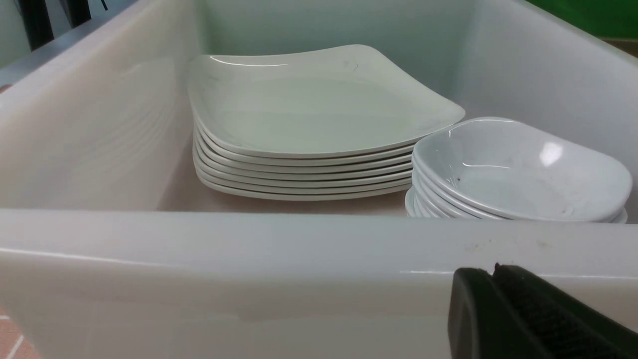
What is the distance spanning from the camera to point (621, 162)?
303 millimetres

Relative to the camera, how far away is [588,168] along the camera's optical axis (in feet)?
0.971

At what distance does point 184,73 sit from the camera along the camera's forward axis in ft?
1.497

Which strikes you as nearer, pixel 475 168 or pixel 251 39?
pixel 475 168

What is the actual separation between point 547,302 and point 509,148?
262mm

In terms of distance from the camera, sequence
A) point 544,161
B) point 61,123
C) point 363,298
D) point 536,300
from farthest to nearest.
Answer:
point 544,161 → point 61,123 → point 363,298 → point 536,300

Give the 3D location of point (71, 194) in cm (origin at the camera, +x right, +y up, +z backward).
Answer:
(-13.9, -0.5, -25.2)

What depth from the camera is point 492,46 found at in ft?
1.650

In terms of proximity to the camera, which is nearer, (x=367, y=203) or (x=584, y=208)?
(x=584, y=208)

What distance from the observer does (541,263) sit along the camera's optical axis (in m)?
0.126

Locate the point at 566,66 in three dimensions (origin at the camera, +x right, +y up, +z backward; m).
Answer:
(0.199, 0.096, -0.367)

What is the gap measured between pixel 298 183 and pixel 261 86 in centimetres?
17.2

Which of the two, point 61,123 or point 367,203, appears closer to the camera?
point 61,123

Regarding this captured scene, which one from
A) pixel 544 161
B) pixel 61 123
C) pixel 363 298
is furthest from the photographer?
pixel 544 161

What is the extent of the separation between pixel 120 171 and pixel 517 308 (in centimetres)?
28.1

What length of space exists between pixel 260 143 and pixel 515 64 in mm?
269

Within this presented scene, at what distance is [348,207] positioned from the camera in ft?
1.259

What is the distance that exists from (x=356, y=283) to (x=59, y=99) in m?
0.204

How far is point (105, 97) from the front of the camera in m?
0.293

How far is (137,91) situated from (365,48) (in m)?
0.283

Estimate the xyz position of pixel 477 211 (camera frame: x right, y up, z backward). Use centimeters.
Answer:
(8.9, -1.5, -25.6)

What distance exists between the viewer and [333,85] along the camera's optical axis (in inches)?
19.56

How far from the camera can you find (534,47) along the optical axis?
418 millimetres
